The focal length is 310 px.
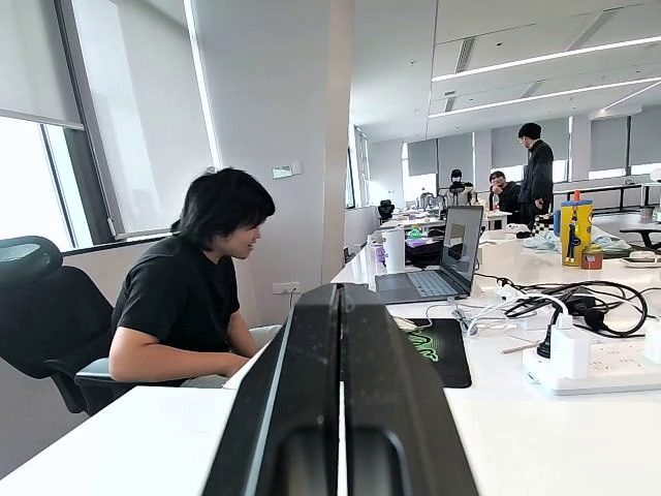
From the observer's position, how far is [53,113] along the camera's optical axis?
1430 mm

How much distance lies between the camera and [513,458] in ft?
1.068

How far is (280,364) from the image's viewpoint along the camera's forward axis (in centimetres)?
6.2

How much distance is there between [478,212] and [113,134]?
6.293ft

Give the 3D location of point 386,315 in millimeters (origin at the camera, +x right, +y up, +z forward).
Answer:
(11, -10, 71)

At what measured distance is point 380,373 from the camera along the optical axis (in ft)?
0.193

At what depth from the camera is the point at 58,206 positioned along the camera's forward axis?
1.486 meters

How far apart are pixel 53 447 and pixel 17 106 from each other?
1598 millimetres

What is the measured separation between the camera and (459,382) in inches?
18.43

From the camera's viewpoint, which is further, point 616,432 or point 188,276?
point 188,276

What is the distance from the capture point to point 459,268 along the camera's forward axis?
0.929 meters

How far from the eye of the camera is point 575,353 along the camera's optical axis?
39.8 centimetres

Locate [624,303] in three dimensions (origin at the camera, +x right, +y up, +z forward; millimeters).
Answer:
(618, -69, 671)

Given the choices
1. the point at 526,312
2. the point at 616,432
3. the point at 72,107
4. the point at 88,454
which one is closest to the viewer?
the point at 616,432

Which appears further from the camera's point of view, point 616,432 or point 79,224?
point 79,224

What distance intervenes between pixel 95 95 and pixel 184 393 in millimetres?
1861

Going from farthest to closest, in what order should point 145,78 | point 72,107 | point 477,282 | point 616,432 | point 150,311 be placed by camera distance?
point 145,78, point 72,107, point 477,282, point 150,311, point 616,432

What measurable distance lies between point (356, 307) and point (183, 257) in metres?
0.840

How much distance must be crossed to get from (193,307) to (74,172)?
1.299 metres

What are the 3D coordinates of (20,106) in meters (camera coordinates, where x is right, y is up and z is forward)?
(-1.344, 0.697, 1.297)

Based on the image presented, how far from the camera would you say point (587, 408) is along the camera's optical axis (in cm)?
38.0

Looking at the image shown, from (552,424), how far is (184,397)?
0.522m

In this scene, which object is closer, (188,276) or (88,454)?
(88,454)
